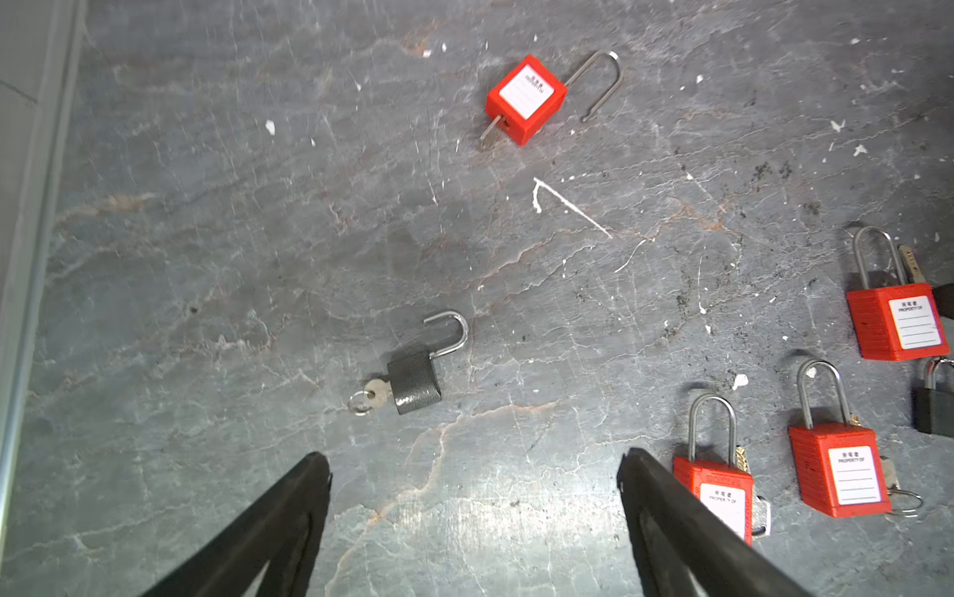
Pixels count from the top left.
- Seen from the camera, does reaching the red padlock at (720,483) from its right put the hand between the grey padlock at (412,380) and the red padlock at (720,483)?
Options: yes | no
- no
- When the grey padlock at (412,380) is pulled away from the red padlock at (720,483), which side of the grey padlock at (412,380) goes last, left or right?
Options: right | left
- right
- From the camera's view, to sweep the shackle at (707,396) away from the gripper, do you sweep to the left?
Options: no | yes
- no
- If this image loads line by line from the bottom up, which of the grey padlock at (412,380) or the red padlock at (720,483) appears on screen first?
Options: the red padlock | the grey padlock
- the red padlock
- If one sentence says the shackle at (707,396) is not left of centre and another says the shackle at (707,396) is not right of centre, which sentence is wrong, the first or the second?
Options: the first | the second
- the second
